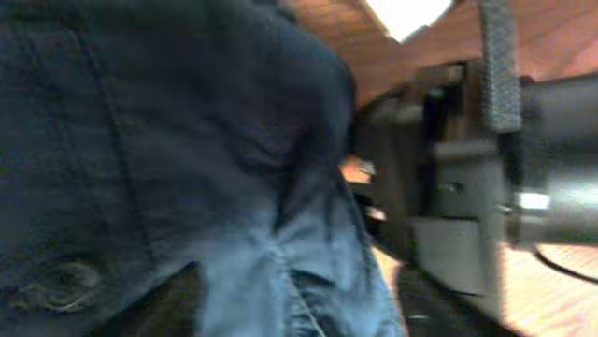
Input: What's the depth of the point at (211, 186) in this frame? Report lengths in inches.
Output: 5.7 in
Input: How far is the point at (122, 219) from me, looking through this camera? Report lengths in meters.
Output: 0.133 m
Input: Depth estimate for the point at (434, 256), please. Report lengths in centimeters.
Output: 9.9 cm
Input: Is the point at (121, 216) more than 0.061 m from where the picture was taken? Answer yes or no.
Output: yes
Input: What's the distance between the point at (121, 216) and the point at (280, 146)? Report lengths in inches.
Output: 3.1 in
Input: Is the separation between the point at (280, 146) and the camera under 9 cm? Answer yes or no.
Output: no
